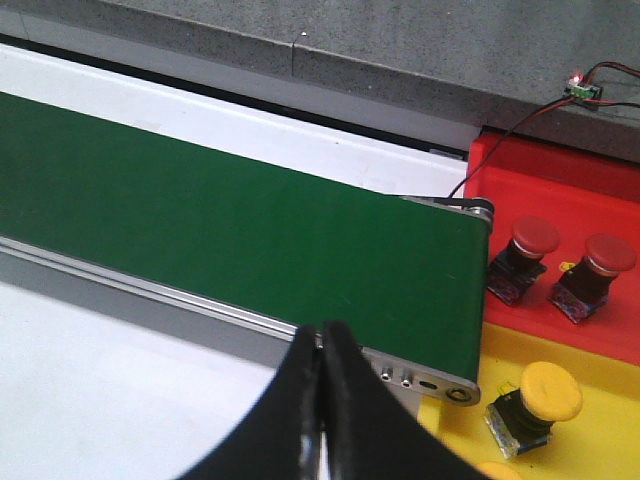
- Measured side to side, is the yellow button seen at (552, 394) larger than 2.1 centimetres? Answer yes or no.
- Yes.
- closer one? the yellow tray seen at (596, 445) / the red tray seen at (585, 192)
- The yellow tray is in front.
